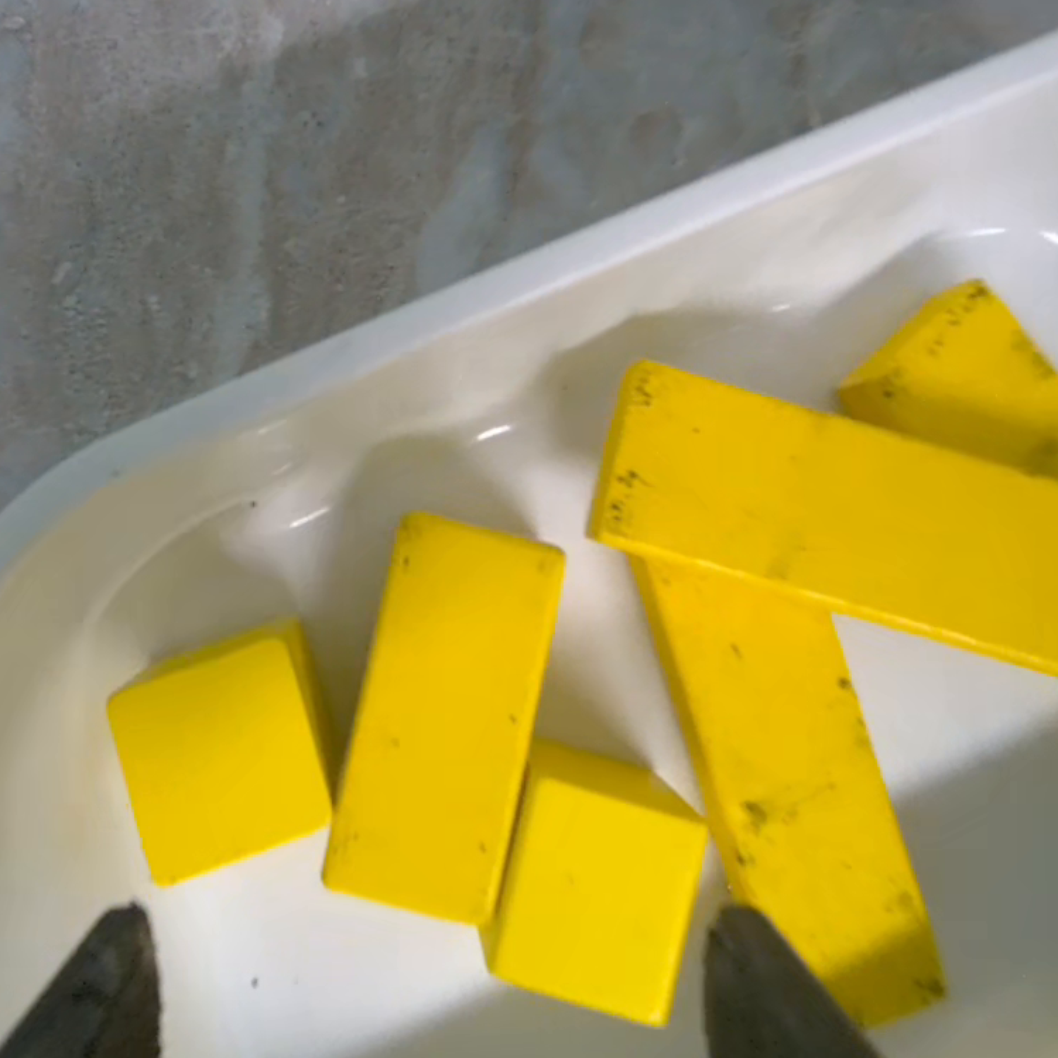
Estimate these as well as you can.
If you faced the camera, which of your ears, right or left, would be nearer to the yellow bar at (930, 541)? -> Left.
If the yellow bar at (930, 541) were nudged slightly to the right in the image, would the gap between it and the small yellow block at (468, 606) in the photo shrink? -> No.
